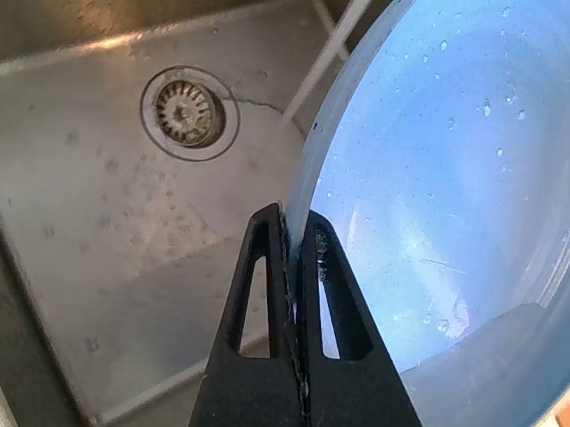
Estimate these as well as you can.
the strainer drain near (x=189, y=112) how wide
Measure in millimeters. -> ~113 mm
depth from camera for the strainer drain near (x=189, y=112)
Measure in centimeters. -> ~51.5 cm
